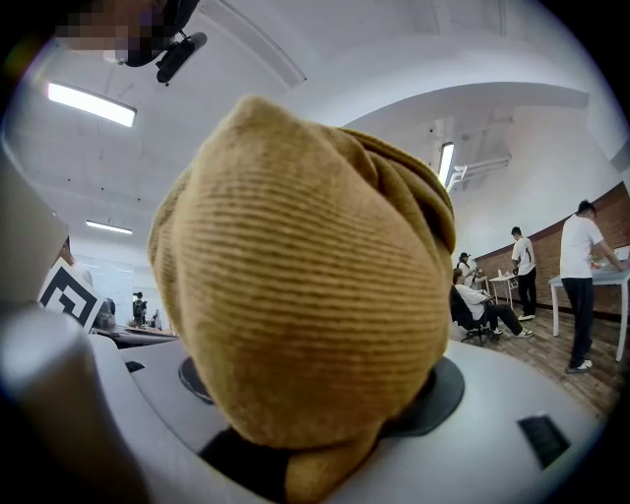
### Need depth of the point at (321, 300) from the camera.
66mm.

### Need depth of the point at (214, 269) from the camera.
67mm.

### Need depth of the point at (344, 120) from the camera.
681mm.

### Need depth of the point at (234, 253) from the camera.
67mm.

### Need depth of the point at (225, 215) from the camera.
67mm.

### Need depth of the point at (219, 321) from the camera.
65mm.

